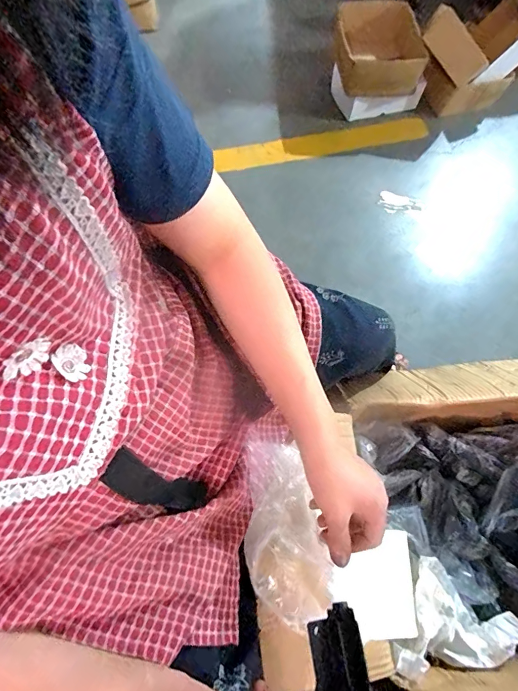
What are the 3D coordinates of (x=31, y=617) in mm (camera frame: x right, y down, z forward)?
(-184, 220, 321)

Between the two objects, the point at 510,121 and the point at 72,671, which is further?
the point at 510,121

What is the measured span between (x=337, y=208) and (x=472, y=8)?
125.5 cm

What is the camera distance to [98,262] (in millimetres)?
245

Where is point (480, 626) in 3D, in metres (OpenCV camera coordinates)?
(0.322, 0.408, 0.577)

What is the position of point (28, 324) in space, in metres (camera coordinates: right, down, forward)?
(-0.125, -0.012, 0.215)

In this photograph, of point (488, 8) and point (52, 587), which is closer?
point (52, 587)

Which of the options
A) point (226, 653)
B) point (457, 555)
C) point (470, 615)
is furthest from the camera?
point (457, 555)

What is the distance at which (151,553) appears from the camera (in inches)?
15.01

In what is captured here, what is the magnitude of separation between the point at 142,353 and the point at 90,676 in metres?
0.26

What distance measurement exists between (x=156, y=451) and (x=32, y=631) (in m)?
0.17

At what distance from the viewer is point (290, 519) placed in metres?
0.47

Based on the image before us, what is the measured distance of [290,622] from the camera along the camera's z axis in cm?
41.3

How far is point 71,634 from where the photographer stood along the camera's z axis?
0.33m

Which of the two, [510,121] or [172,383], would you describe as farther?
[510,121]

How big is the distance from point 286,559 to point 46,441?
334 mm

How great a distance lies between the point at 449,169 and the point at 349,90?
1.598 ft

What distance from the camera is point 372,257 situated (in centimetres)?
132.1

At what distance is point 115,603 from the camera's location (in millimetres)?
344

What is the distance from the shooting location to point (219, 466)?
1.444ft

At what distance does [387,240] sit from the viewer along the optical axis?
1308 mm

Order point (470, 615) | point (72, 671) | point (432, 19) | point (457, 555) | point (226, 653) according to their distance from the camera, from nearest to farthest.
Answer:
point (72, 671)
point (226, 653)
point (470, 615)
point (457, 555)
point (432, 19)

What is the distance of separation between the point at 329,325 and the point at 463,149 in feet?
4.30
